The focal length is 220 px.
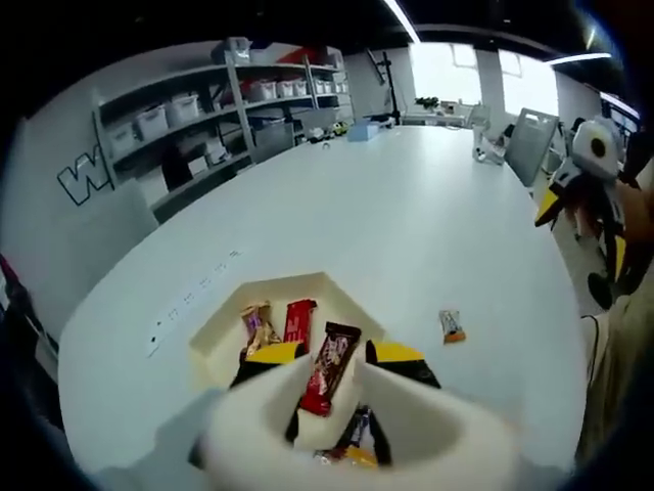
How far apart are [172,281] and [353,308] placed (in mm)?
378

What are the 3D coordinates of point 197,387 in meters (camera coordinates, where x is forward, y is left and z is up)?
(0.157, 0.140, -0.147)

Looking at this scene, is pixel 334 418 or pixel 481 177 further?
pixel 481 177

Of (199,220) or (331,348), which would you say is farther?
(199,220)

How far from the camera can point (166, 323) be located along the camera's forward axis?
262mm

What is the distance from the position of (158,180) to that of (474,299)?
2326 millimetres

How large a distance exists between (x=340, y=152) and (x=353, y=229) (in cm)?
65.6

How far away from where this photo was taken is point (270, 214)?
0.50 m

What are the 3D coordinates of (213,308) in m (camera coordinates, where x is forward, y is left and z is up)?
(0.280, 0.178, -0.093)

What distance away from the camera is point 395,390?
60mm

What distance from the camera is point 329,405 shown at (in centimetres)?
14.7

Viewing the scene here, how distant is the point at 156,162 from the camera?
1523 millimetres

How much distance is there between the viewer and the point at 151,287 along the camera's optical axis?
0.35 metres

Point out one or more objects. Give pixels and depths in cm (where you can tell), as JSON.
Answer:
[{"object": "wide white table", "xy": [409, 235], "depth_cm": 33.8}, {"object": "white wall", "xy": [61, 225]}]

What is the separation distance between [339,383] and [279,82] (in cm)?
312.5

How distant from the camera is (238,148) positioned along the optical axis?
94.25 inches

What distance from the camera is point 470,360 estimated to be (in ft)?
0.52

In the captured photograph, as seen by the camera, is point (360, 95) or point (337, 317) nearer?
point (337, 317)
